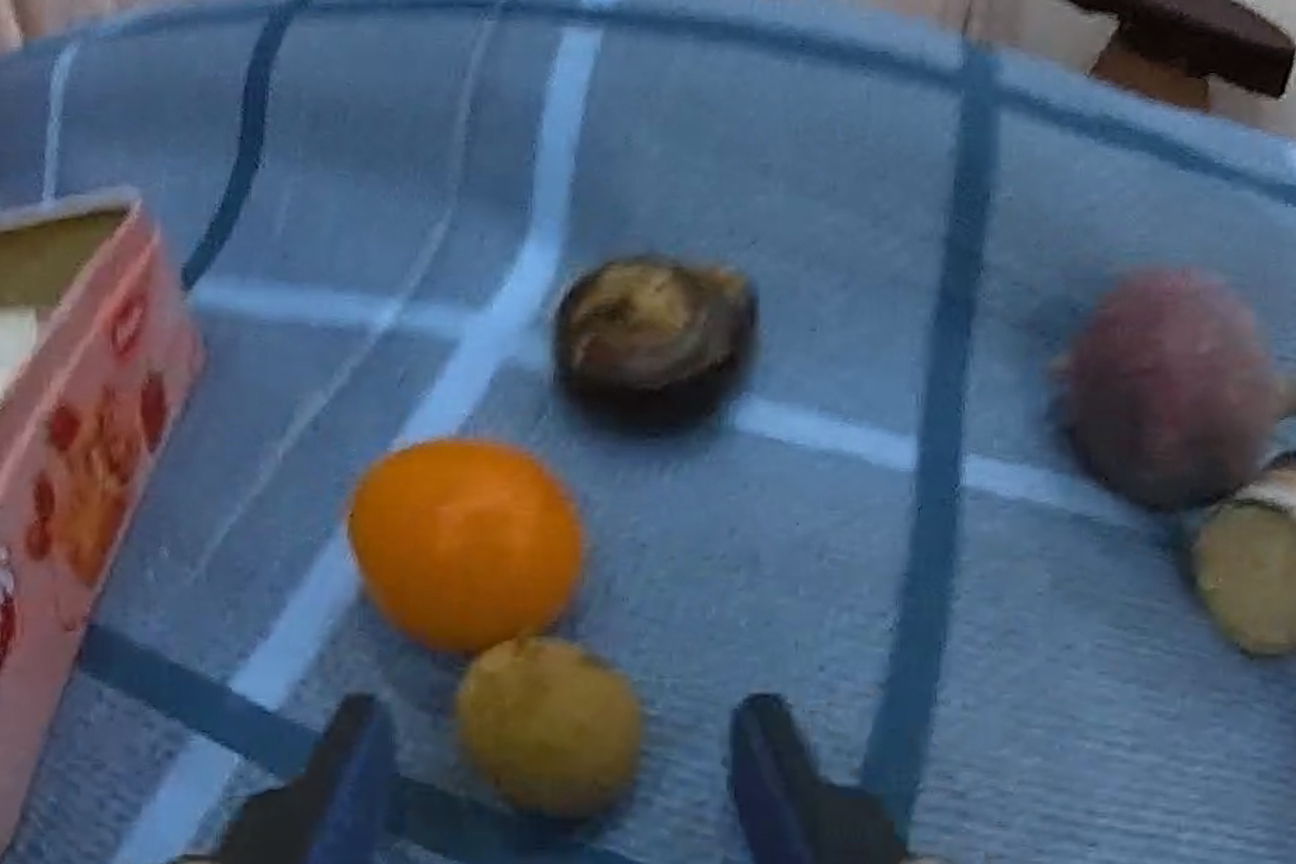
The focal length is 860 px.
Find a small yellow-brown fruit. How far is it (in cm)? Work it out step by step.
Pixel: (549, 728)
Edges: (453, 716), (641, 737)
Span in pixels = √((641 − 453)² + (737 − 716)²) = 189 px
Actual span ≈ 2.8 cm
Distance from the camera = focal length × actual span ÷ span in pixels = 860 × 2.8 ÷ 189 = 12.7 cm
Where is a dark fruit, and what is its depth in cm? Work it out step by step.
Pixel: (655, 342)
Edges: (552, 344), (754, 344)
Span in pixels = 754 − 552 = 202 px
Actual span ≈ 4.2 cm
Distance from the camera = focal length × actual span ÷ span in pixels = 860 × 4.2 ÷ 202 = 17.9 cm
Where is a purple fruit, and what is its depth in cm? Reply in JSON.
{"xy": [1171, 391], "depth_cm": 13.0}
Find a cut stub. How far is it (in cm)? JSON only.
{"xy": [1277, 573], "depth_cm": 11.9}
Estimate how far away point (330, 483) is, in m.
0.173
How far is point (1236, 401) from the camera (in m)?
0.124
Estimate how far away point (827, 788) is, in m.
0.098
